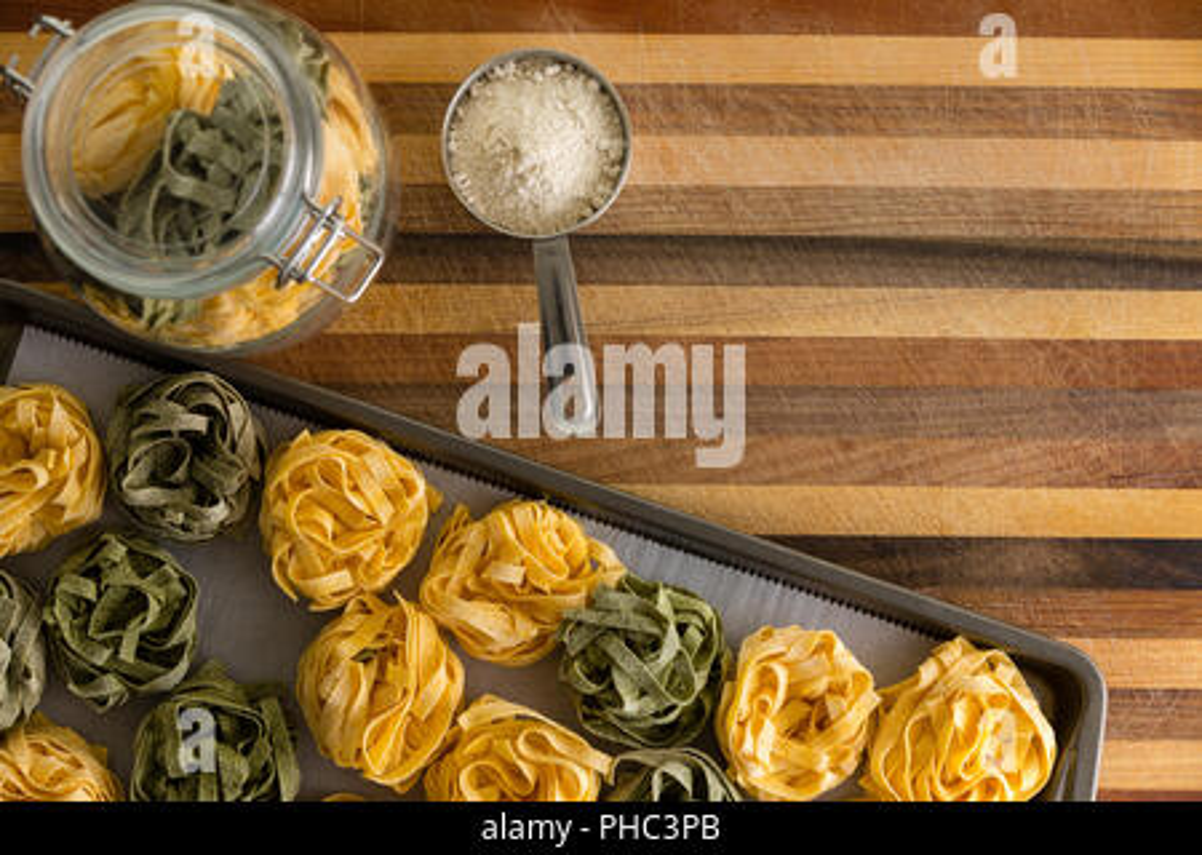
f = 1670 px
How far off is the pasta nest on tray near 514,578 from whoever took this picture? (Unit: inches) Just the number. 25.7
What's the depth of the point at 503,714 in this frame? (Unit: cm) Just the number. 65.7
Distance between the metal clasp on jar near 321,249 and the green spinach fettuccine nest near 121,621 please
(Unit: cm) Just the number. 16.9
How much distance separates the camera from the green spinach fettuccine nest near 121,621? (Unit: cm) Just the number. 64.9
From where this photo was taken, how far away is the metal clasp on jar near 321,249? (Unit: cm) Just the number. 60.6
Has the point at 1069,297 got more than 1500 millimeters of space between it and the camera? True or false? false
